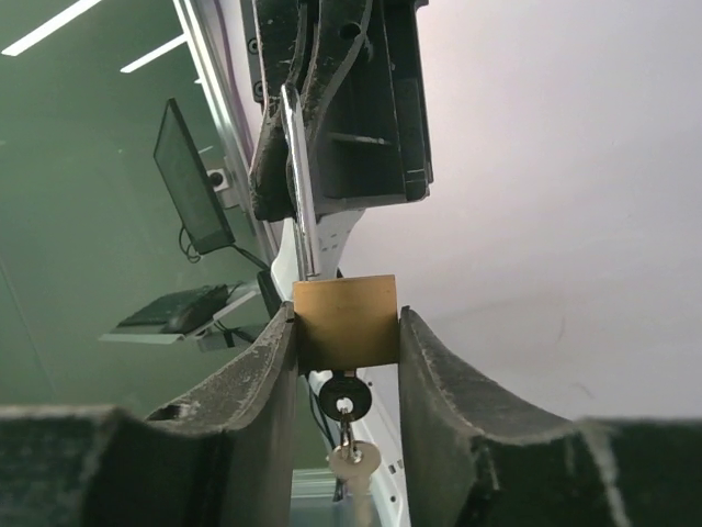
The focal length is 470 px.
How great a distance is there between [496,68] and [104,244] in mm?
963

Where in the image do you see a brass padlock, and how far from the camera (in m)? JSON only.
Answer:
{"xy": [344, 321], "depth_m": 0.135}

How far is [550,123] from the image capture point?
615 mm

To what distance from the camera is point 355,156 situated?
17.9cm

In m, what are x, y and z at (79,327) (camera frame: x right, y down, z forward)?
(-0.714, 0.169, 1.245)

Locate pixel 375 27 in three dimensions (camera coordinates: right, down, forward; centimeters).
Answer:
(1.0, -9.3, 18.5)

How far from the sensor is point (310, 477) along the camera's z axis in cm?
87.7

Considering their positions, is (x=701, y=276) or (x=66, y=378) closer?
(x=701, y=276)

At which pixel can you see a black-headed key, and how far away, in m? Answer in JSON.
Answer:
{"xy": [342, 396], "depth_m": 0.139}

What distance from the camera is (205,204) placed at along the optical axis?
2.186 feet

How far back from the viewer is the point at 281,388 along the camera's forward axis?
86 millimetres

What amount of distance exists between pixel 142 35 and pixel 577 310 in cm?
93.9

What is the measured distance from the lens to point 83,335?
4.090 feet

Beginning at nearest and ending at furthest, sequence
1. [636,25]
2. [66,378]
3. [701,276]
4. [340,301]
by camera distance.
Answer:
[340,301], [636,25], [701,276], [66,378]

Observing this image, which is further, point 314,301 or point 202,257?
point 202,257

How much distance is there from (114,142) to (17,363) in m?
0.772

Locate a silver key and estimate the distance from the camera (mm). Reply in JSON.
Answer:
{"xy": [353, 456], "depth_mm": 137}

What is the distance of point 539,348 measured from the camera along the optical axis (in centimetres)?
68.9

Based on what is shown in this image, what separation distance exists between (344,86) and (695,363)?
66.4 cm

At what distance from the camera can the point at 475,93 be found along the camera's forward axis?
63.9 centimetres
